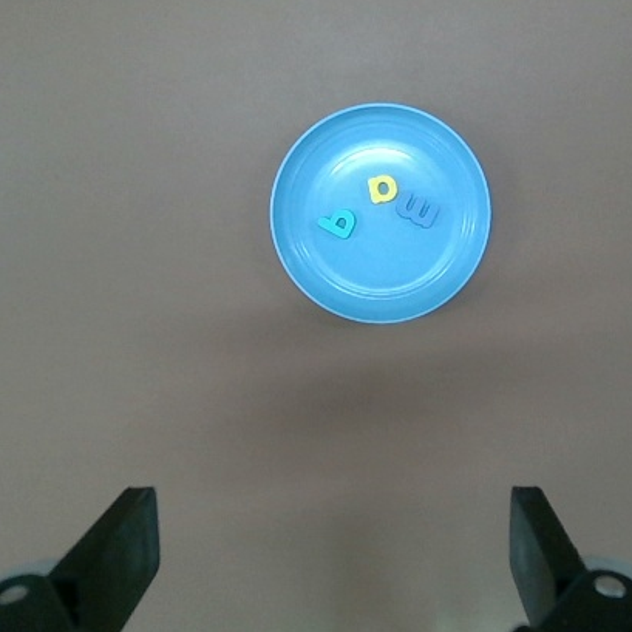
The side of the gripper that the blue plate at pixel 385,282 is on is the right.
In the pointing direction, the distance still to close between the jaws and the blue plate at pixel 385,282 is 402 millimeters.
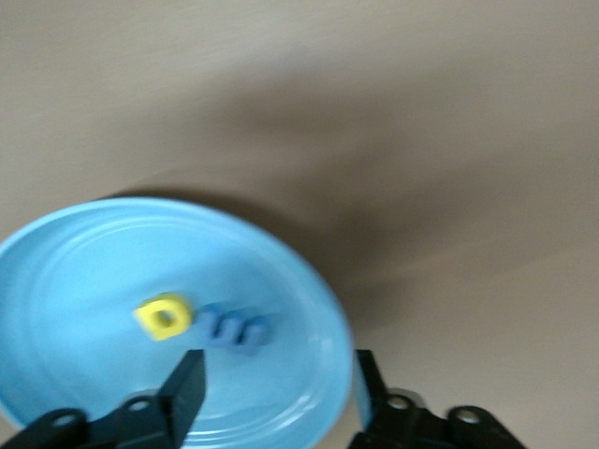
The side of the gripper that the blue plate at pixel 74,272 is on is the left.
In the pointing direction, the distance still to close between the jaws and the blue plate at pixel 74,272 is 26 millimeters.
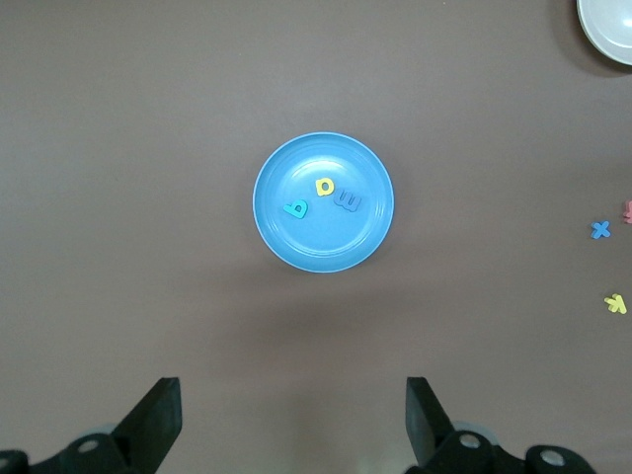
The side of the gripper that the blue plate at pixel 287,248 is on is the left.
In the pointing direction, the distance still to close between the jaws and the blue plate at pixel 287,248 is 397 millimeters.
